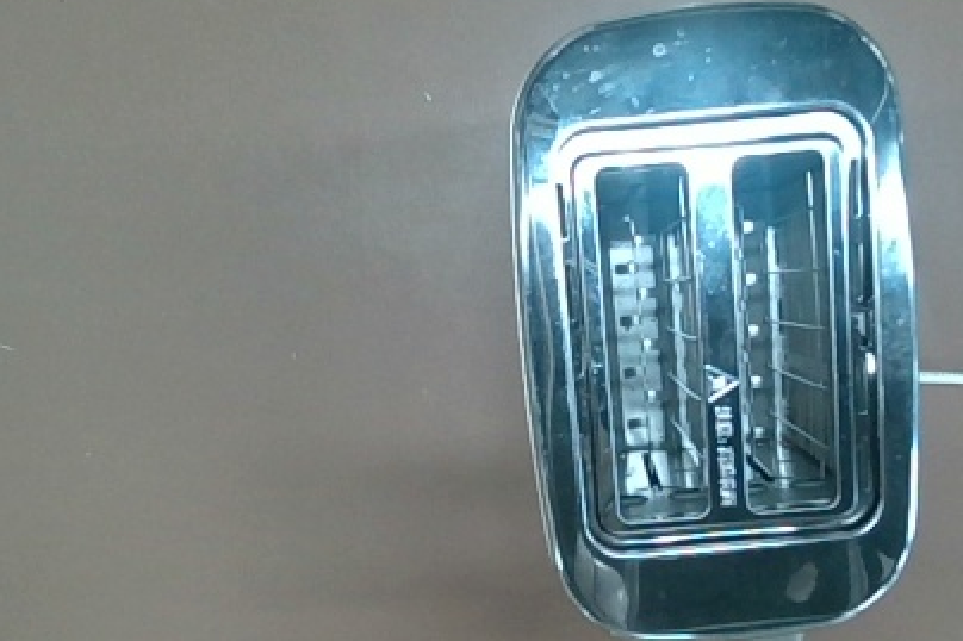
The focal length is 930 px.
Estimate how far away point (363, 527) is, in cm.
56.1
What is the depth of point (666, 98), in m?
0.347
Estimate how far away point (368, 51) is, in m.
0.521
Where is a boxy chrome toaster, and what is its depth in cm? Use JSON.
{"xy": [713, 249], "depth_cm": 36.2}
